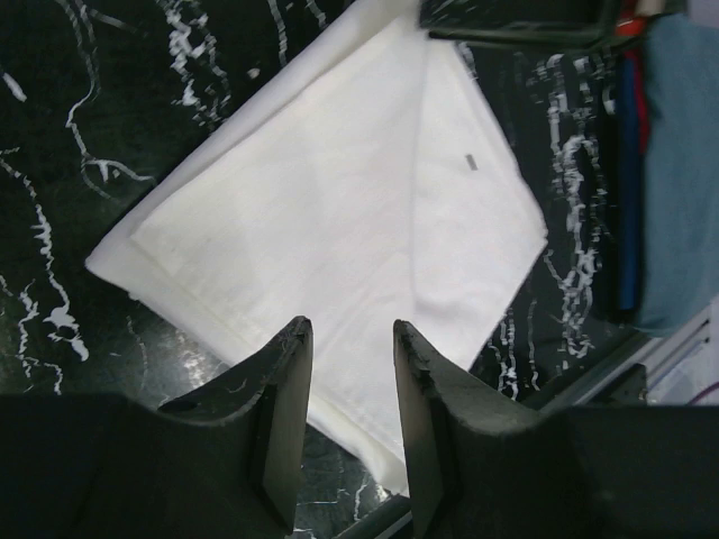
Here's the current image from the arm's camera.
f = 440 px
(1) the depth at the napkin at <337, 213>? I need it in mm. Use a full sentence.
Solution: In this image, the depth of the napkin at <337, 213> is roughly 246 millimeters.
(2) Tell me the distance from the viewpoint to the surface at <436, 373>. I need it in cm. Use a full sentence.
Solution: The surface at <436, 373> lies at roughly 9.6 centimeters from the camera.
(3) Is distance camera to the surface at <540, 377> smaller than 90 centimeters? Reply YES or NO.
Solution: YES.
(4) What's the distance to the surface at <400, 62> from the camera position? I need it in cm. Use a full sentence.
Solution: The z-distance from the camera to the surface at <400, 62> is 25.6 centimeters.
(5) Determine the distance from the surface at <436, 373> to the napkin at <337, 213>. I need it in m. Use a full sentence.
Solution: In the real scene, the surface at <436, 373> and the napkin at <337, 213> are separated by 0.162 meters, point to point.
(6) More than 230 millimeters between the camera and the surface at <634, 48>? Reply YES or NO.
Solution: YES.
